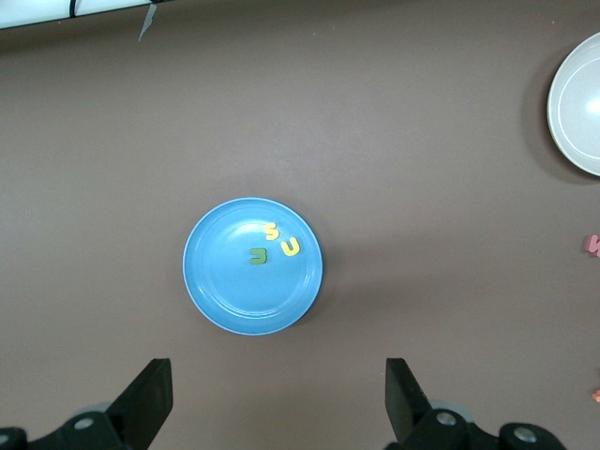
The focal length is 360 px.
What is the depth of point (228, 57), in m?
0.51
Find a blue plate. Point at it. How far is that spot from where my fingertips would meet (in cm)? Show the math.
Where the fingertips would meet: pixel (280, 366), depth ≈ 16.4 cm
Blue plate: pixel (253, 262), depth ≈ 52.8 cm
Ahead = object depth − fingertip depth = 52.8 − 16.4 = 36.4 cm
Right of the fingertips ≈ -6.1 cm
Down from the fingertips ≈ -1.4 cm
Distance = √(ahead² + right² + down²) = √(36.4² + (-6.1)² + (-1.4)²) = 36.9 cm
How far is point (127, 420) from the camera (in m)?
0.11
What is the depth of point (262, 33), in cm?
50.6
